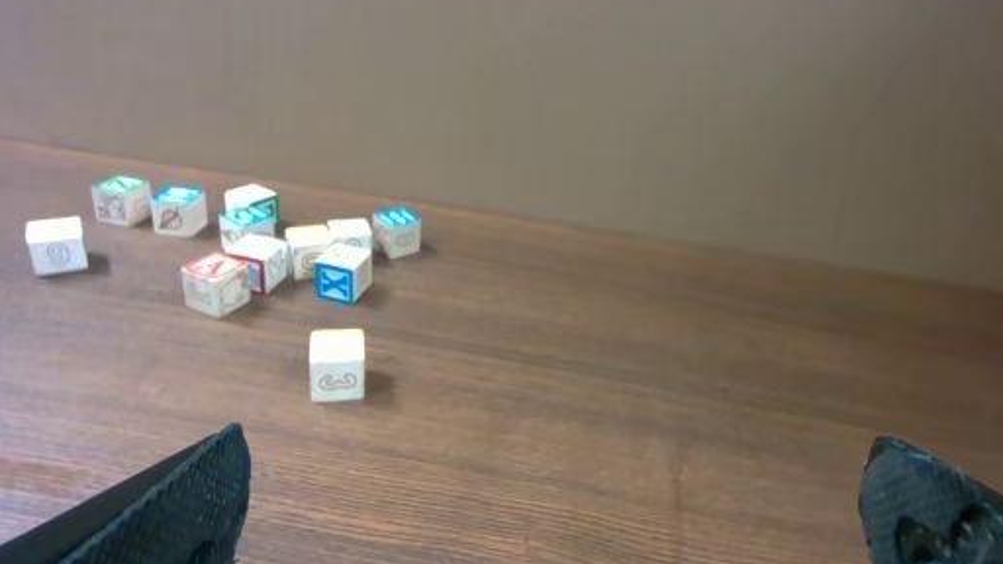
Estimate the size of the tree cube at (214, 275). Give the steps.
Physical size: about 4.4 cm
Endpoints: (212, 253), (219, 315)
Size in the image = sqrt((219 - 212)^2 + (315 - 253)^2) = 62 px
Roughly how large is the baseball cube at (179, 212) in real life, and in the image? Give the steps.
Physical size: about 4.0 cm
Endpoints: (179, 187), (179, 235)
Size in the image = 235 - 187 = 48 px
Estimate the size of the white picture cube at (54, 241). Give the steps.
Physical size: about 3.9 cm
Endpoints: (51, 219), (60, 273)
Size in the image = sqrt((60 - 51)^2 + (273 - 219)^2) = 55 px
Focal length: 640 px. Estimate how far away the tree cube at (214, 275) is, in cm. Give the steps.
Depth = focal length * physical size / size in the image = 640 * 4.4 / 62 = 45.4 cm
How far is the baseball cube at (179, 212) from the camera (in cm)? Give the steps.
Depth = focal length * physical size / size in the image = 640 * 4.0 / 48 = 53.3 cm
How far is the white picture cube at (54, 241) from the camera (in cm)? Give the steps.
Depth = focal length * physical size / size in the image = 640 * 3.9 / 55 = 45.4 cm
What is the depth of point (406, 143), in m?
0.62
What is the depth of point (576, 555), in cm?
29.9
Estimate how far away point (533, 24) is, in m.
0.57
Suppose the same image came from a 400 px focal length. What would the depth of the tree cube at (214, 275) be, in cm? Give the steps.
Depth = focal length * physical size / size in the image = 400 * 4.4 / 62 = 28.4 cm
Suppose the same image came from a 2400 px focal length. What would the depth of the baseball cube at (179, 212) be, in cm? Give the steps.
Depth = focal length * physical size / size in the image = 2400 * 4.0 / 48 = 200.0 cm
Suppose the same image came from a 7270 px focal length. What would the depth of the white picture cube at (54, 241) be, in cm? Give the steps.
Depth = focal length * physical size / size in the image = 7270 * 3.9 / 55 = 515.5 cm
